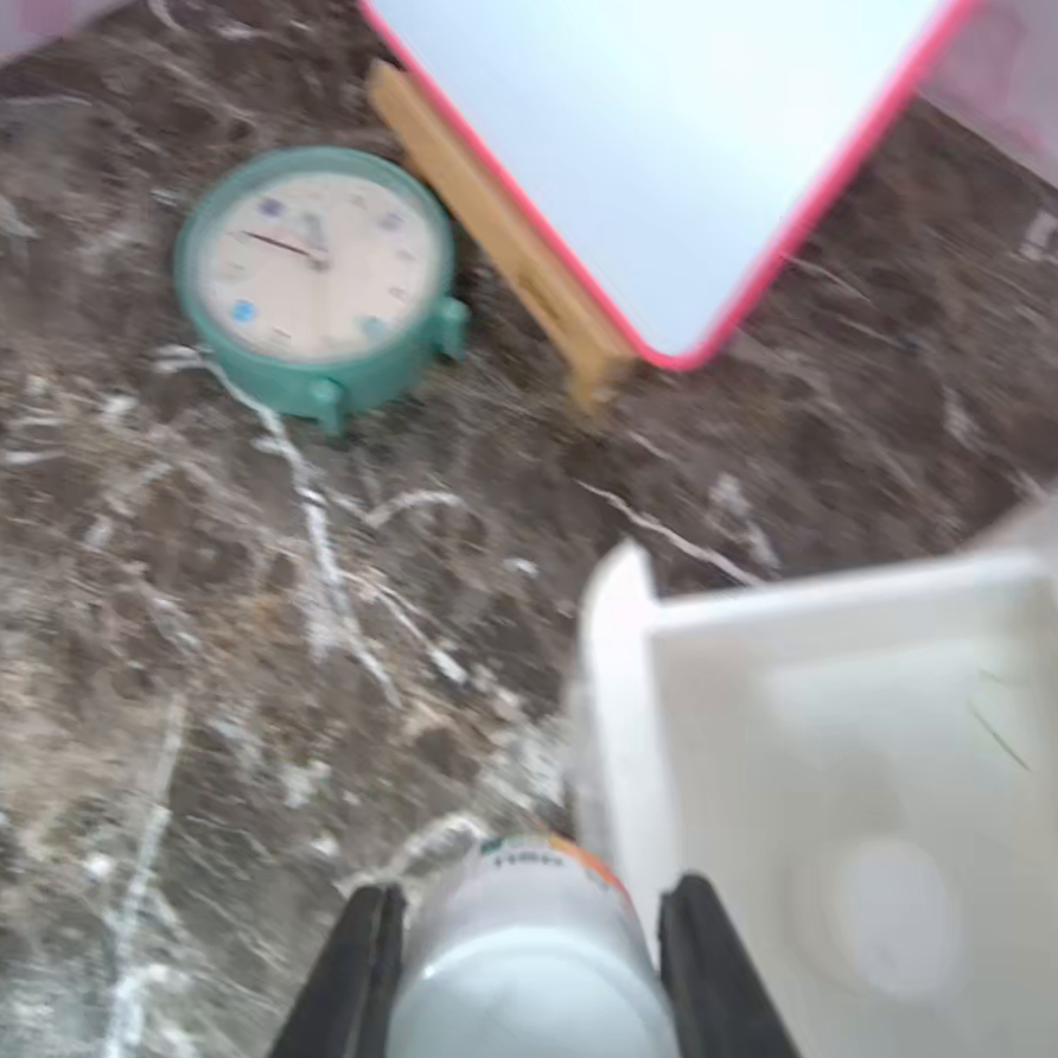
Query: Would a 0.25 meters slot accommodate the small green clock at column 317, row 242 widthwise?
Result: yes
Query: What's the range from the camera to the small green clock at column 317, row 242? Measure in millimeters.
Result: 379 millimeters
